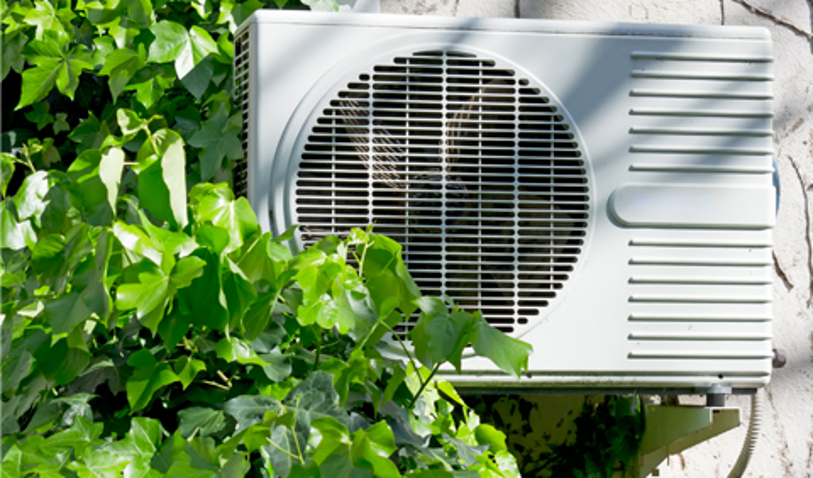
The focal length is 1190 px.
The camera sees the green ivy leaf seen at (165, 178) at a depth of 142 cm.
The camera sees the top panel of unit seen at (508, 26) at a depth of 179 cm.
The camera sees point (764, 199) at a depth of 180 cm.
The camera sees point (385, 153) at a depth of 174 cm.
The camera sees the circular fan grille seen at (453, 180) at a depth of 176 cm.
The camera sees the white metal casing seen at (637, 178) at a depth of 179 cm.
